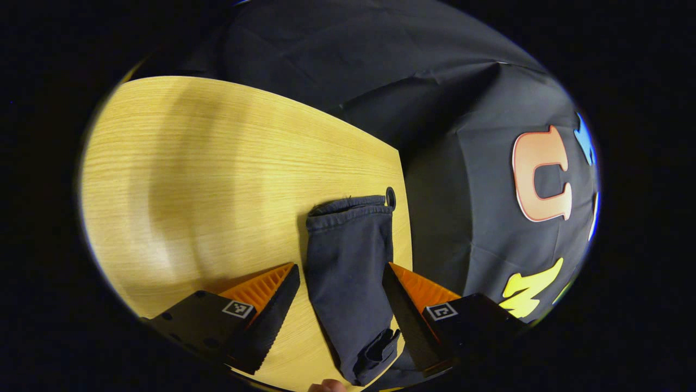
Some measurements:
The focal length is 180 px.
Along the camera's depth axis, how much farther is the spot at pixel x=398, y=213 than the spot at pixel x=225, y=223? Roughly is fine. Answer: ~28 centimetres
distance camera the spot at pixel x=237, y=238
Roughly is fine. Answer: ~10 centimetres
the depth at the pale wood-grain table at x=206, y=179? Roughly is fine. Answer: ~9 centimetres
Please tell me the depth of the spot at pixel x=430, y=96 as seen from the camera. Roughly is fine. Answer: ~36 centimetres
How far is the spot at pixel x=465, y=263 from me, looking through this camera? Roughly is fine. Answer: ~35 centimetres
Next, the distance between the spot at pixel x=398, y=213 and the pale wood-grain table at x=206, y=179. Roughly is fine. Answer: ~36 centimetres
